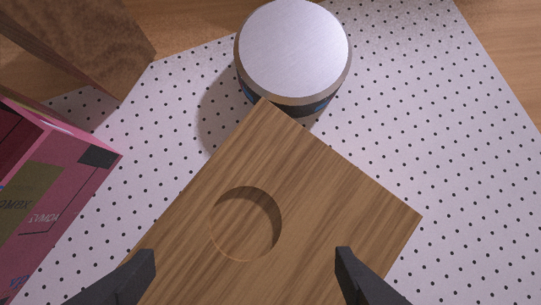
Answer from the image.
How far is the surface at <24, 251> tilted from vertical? 0°.
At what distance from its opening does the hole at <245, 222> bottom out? 0.5 cm.
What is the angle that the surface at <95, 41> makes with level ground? 90°.
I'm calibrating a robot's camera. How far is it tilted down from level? 78°.
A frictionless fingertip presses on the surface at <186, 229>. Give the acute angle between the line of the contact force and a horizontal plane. 90°.
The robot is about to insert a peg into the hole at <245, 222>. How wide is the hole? 4.1 cm.
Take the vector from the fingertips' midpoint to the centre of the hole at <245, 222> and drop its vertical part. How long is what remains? 1.2 cm.
